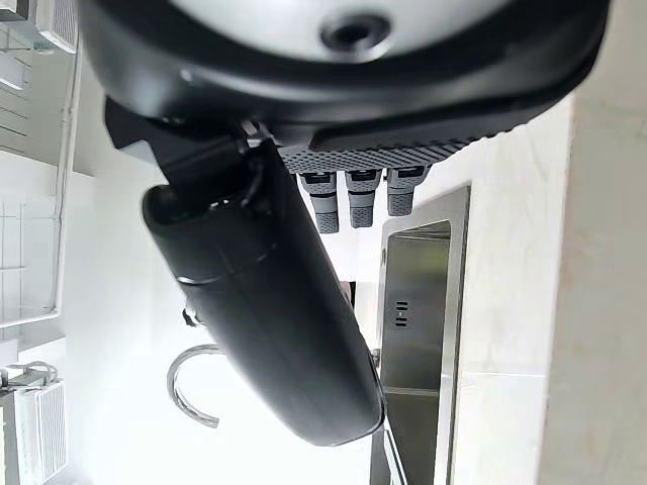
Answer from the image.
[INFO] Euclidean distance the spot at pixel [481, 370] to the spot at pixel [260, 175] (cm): 18.7
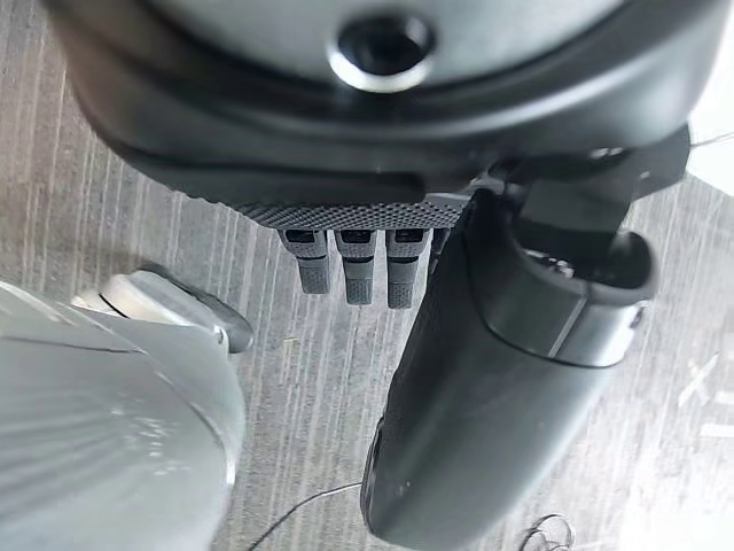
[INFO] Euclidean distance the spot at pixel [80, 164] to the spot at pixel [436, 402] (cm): 62.7
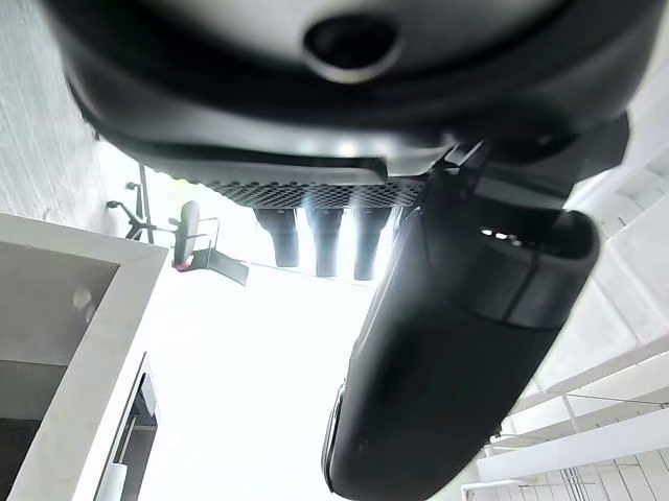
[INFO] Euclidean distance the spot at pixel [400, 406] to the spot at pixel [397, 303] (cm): 2.5
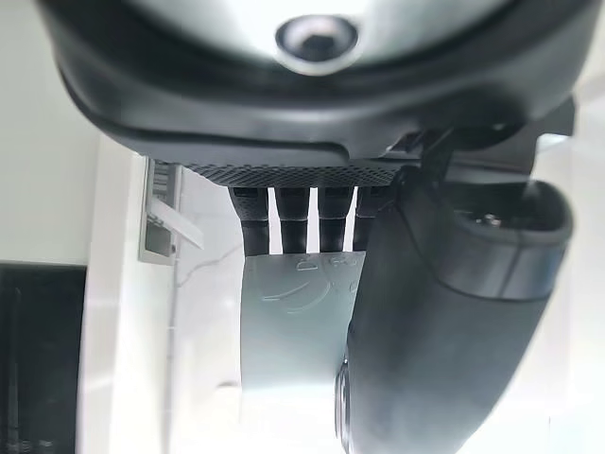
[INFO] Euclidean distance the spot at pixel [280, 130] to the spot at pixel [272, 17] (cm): 1.8
